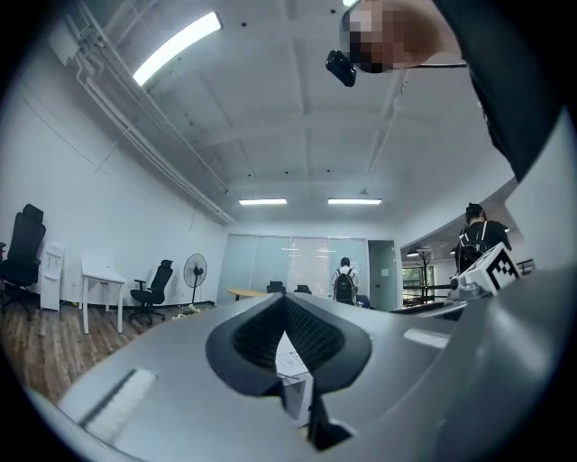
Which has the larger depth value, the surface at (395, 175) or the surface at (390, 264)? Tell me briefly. The surface at (390, 264), by depth.
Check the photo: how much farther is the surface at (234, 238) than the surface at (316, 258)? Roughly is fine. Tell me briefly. 0.7 m behind.
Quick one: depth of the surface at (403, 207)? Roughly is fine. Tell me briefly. Close to 3.7 m.
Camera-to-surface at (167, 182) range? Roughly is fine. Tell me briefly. Depth: 2.5 m.
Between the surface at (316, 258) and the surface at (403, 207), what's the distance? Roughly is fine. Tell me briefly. Roughly 3.4 m in a straight line.
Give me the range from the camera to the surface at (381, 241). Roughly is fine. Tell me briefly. Somewhere near 3.9 m.
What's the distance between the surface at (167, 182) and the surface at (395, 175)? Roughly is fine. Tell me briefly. Straight line: 6.0 m.
